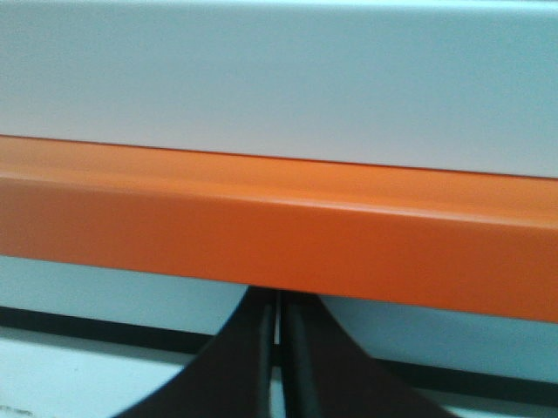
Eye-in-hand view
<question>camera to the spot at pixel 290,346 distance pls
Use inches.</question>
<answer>3.8 in</answer>
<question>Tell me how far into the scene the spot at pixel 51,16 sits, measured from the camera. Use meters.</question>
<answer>0.095 m</answer>
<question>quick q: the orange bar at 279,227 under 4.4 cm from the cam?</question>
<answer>No</answer>
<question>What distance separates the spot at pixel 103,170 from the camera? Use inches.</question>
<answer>3.8 in</answer>
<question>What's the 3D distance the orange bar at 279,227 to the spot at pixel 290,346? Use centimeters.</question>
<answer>2.9 cm</answer>
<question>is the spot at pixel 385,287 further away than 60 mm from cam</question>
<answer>Yes</answer>
